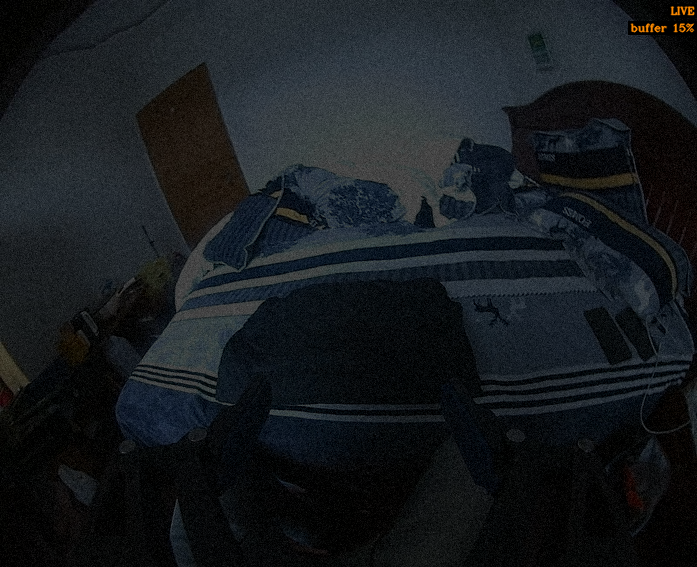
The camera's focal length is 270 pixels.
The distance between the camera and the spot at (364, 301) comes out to 0.559 meters.
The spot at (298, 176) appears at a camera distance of 1.195 meters.
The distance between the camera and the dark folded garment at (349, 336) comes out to 0.496 meters.
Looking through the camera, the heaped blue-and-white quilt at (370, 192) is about 1.052 meters away.
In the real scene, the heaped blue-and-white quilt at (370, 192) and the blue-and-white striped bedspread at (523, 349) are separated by 0.862 meters, point to point.
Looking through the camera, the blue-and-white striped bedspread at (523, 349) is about 0.461 meters away.
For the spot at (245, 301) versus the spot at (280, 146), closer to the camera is the spot at (245, 301).
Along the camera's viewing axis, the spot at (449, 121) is 1.617 meters out.
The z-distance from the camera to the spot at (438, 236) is 0.899 meters.
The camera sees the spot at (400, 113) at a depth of 1.630 meters.
